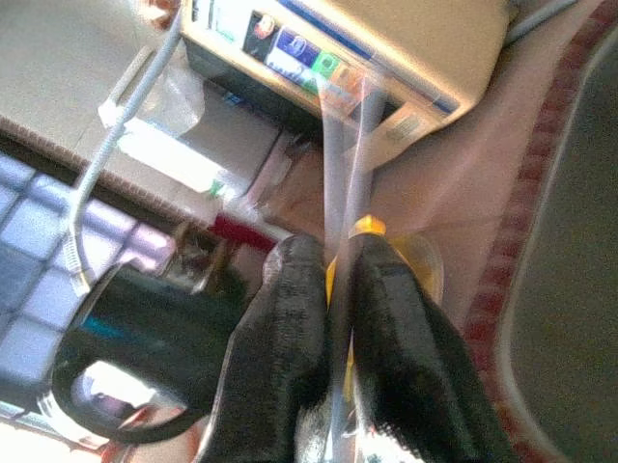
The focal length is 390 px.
Query: Quick one: depth of the surface at x=451, y=158?
[A] 30 inches [B] 15 inches [C] 60 inches
Result: [B] 15 inches
Query: Hey, which is nearer the camera, the surface at x=533, y=374 or the surface at x=41, y=23?
[A] the surface at x=533, y=374 [B] the surface at x=41, y=23
Result: [A] the surface at x=533, y=374
Query: Please identify which of the surface at x=134, y=126 and the surface at x=303, y=15 is nearest the camera.
[A] the surface at x=303, y=15 [B] the surface at x=134, y=126
Result: [A] the surface at x=303, y=15
Query: depth from camera for the surface at x=524, y=129
[A] 2 inches [B] 4 inches [C] 11 inches [D] 7 inches
Result: [C] 11 inches
Query: Estimate the distance between the camera and the surface at x=544, y=41.
[A] 13 inches [B] 7 inches
Result: [A] 13 inches
Query: Give the 3D distance separating the surface at x=451, y=158 and the surface at x=41, y=23.
[A] 78 inches [B] 41 inches
Result: [B] 41 inches
Query: How far do you reckon the surface at x=524, y=129 is from the surface at x=533, y=374?
[A] 11 inches [B] 18 inches [C] 4 inches [D] 7 inches
Result: [D] 7 inches
